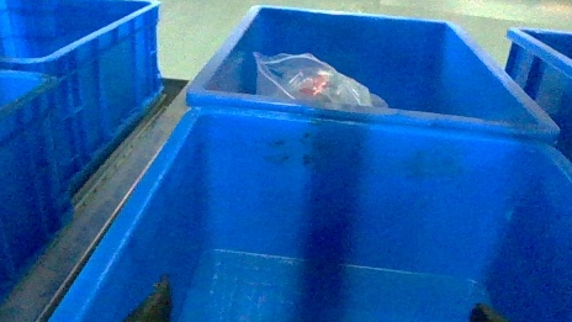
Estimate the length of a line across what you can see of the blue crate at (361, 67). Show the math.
Physical size ≈ 34.7 cm
Endpoints: (216, 53), (512, 83)
Apparent size = √((512 − 216)² + (83 − 53)²) = 298 px
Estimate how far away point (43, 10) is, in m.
0.92
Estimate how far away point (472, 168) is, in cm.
44.4
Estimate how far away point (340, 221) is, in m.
0.49
